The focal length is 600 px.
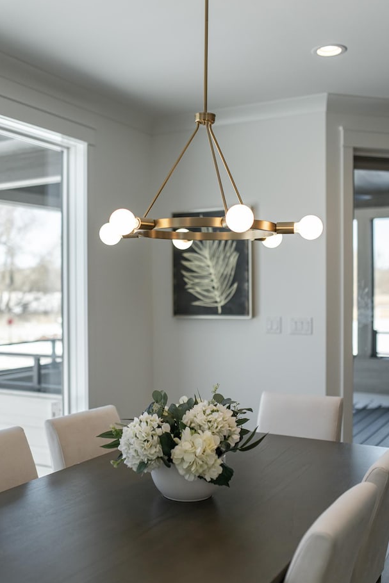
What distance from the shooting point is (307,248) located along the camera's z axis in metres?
3.82

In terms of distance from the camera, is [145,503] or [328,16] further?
[328,16]

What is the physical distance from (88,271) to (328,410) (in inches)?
65.3

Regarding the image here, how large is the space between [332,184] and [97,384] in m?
1.94

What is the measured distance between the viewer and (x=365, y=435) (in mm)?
4022

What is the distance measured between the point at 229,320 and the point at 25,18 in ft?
7.24

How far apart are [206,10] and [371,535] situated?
179cm

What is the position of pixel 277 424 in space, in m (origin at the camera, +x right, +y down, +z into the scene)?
(0.41, 0.66, 2.97)

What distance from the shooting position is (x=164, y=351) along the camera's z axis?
14.1ft

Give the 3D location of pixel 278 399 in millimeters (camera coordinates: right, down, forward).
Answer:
(421, 541, 3012)

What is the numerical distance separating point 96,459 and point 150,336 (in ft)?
6.47

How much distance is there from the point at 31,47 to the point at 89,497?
85.5 inches

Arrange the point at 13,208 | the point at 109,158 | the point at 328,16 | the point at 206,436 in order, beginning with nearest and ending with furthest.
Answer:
the point at 206,436 < the point at 328,16 < the point at 13,208 < the point at 109,158

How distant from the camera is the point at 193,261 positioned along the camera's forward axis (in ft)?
13.6

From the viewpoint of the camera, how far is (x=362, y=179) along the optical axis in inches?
160

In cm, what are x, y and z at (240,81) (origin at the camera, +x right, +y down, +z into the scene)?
(27, -121, 347)

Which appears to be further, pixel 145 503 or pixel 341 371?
pixel 341 371

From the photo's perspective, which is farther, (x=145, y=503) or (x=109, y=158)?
(x=109, y=158)

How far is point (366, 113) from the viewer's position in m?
3.88

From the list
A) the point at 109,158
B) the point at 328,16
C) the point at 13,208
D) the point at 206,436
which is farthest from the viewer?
the point at 109,158

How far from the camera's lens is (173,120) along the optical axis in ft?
13.8

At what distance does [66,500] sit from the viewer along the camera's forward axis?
1.89 metres

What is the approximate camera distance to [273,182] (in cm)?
391
